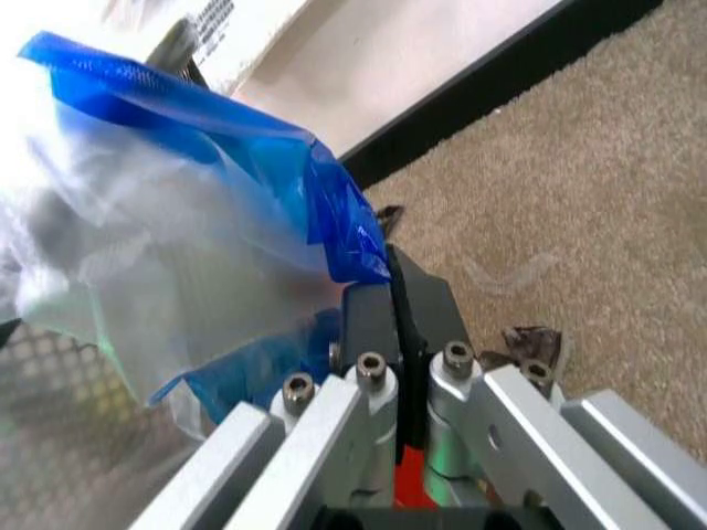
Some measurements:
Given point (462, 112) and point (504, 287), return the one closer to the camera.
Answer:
point (504, 287)
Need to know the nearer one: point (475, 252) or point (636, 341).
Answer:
point (636, 341)
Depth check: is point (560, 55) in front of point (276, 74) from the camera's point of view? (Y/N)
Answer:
Y
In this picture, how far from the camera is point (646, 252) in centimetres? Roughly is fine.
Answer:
25 centimetres
